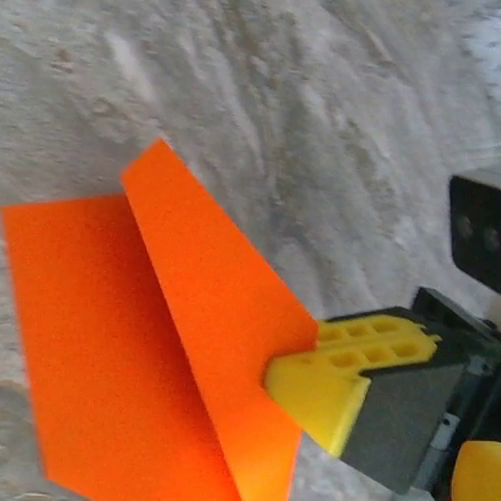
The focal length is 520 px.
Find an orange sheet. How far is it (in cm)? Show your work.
Pixel: (155, 317)
Edge pixels: (31, 390), (314, 343)
Apparent size = sqrt((314 - 31)^2 + (390 - 343)^2) = 287 px
True size ≈ 10.7 cm
Distance = focal length * true size / apparent size = 520 * 10.7 / 287 = 19.4 cm
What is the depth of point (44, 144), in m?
0.189
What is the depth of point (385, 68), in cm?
40.9
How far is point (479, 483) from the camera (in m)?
0.085
